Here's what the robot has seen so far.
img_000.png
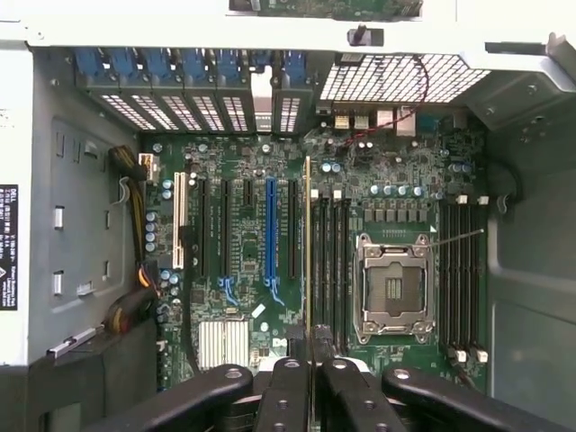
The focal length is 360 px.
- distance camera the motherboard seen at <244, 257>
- 33cm
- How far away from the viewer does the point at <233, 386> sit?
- 9cm
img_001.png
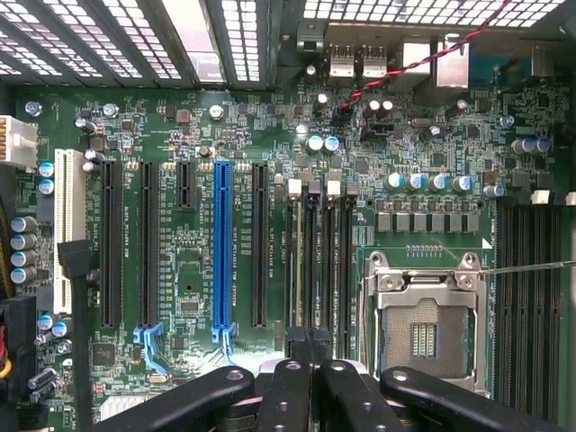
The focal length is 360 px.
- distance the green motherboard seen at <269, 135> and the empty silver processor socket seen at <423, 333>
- 14cm
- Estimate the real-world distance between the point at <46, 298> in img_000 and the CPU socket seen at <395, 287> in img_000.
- 27cm
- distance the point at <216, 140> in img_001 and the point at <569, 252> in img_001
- 22cm
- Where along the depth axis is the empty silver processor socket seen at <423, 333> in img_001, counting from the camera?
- 20cm
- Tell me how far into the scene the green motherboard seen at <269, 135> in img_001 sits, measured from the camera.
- 20cm
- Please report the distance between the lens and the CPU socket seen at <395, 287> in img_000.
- 33cm
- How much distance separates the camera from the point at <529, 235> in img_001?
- 21cm
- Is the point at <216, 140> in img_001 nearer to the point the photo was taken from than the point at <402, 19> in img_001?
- no
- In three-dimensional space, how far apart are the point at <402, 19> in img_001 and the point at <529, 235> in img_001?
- 14cm
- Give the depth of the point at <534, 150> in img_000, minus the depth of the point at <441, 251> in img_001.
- 7cm
